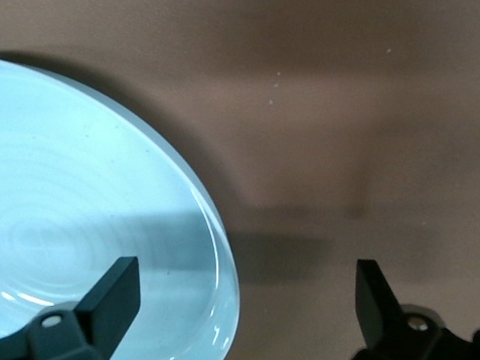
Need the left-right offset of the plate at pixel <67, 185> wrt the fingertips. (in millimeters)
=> left by 78
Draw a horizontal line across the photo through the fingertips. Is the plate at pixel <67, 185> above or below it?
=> above
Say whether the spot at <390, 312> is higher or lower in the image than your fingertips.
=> lower
